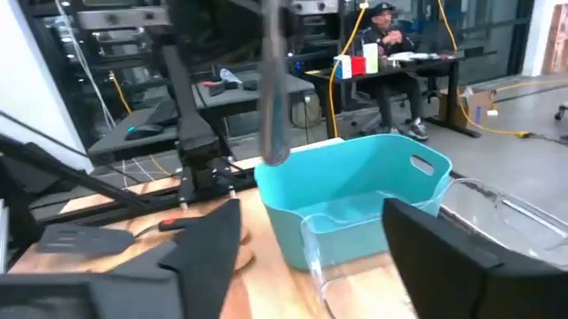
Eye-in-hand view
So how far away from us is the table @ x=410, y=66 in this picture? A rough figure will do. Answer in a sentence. The depth is 2.5 metres.
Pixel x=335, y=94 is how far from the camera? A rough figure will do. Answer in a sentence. That's 2.7 metres.
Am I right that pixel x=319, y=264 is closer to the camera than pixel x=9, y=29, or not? yes
